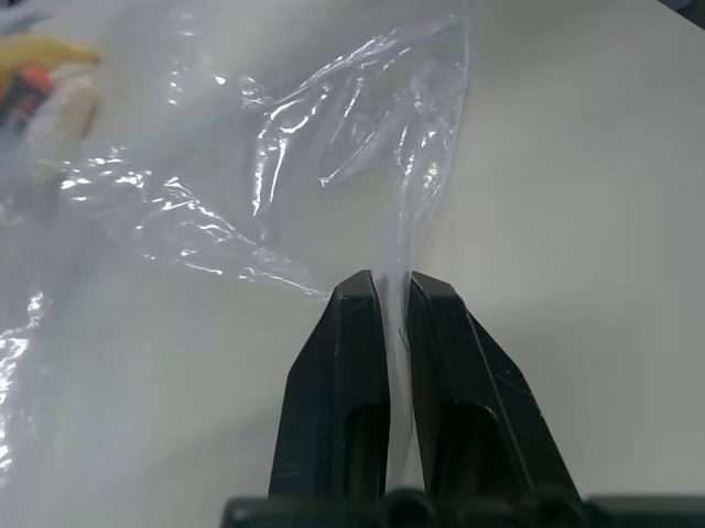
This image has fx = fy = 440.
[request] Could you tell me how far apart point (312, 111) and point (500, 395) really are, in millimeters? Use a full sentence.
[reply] The segment joining point (312, 111) and point (500, 395) has a length of 116 mm.
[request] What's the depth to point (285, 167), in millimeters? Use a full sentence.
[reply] From the viewpoint of this photo, point (285, 167) is 140 mm away.
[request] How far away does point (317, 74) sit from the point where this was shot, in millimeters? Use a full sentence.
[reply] The camera is separated from point (317, 74) by 154 mm.
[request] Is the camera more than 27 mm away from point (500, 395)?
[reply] yes
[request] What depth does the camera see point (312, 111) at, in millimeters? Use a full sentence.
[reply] The picture puts point (312, 111) at a depth of 147 mm.
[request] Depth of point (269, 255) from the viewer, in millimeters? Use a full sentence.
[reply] From where the picture was taken, point (269, 255) is about 130 mm away.
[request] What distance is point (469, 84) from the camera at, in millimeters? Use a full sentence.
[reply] From the look of it, point (469, 84) is 123 mm from the camera.
